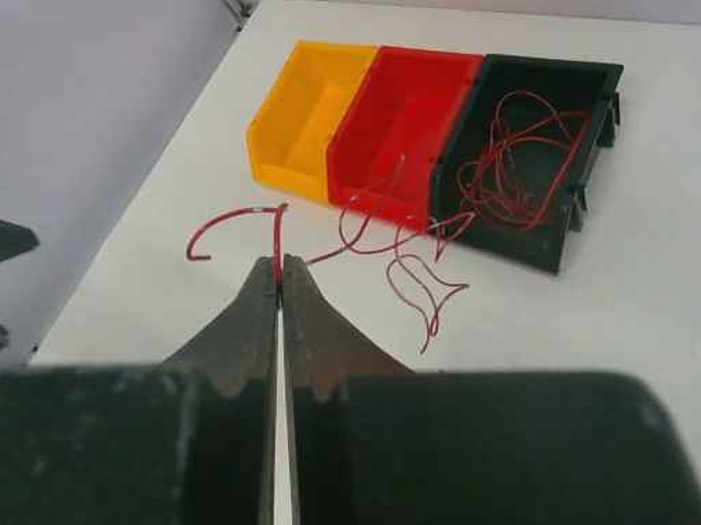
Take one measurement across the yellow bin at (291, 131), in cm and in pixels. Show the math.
Physical size ≈ 18.5 cm
Opposite edges: (280, 189), (328, 43)
Size in the image = √((328 − 280)² + (189 − 43)²) = 154 px
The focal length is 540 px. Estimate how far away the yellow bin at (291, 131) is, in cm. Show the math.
Depth = focal length × physical size / size in the image = 540 × 18.5 / 154 = 64.9 cm
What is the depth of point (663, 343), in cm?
41.2
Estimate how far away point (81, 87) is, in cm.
78.1
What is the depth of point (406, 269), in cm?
54.5
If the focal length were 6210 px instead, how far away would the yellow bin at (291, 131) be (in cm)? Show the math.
Depth = focal length × physical size / size in the image = 6210 × 18.5 / 154 = 746.0 cm
